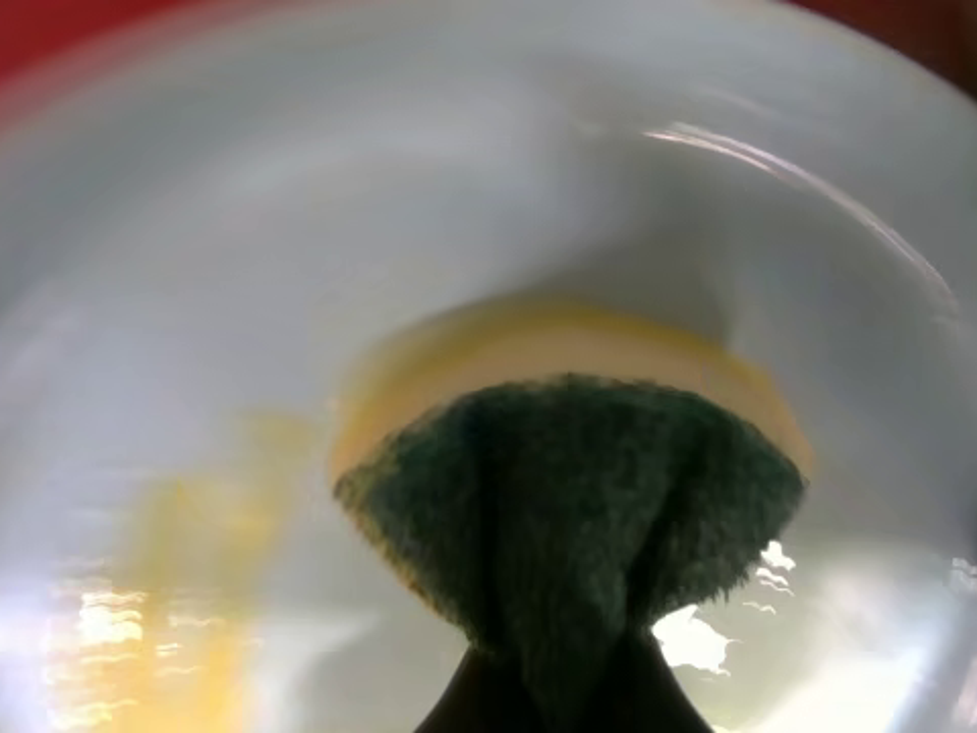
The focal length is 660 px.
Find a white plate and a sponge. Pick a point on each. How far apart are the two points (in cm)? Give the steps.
White plate: at (349, 165), depth ≈ 7.7 cm
Sponge: at (570, 489), depth ≈ 7.8 cm
Gap in the image plane ≈ 4.6 cm
Depth gap = 7.8 − 7.7 = 0.1 cm
Straight-line distance = √(gap in the image plane² + depth gap²) = √(4.6² + 0.1²) = 4.6 cm
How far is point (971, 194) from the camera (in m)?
0.099
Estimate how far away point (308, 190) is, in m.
0.077
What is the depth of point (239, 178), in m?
0.076
